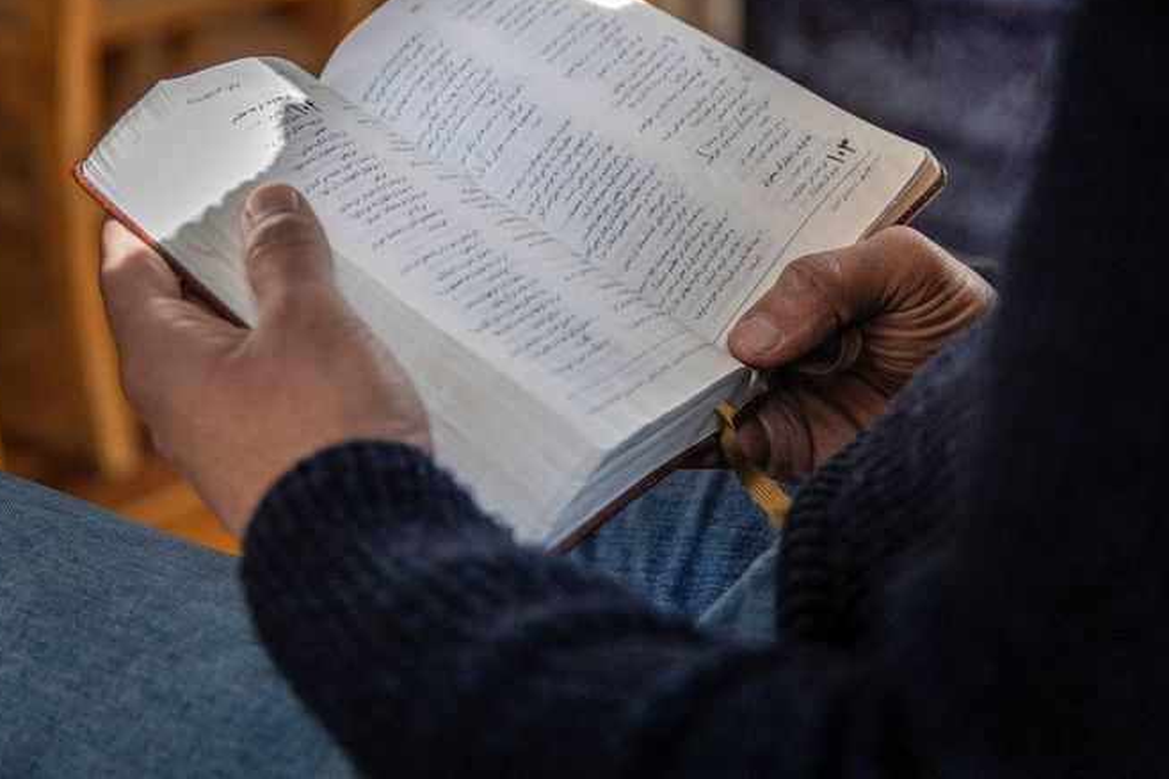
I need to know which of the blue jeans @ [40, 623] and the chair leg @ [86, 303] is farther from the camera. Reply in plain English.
The more distant is the chair leg.
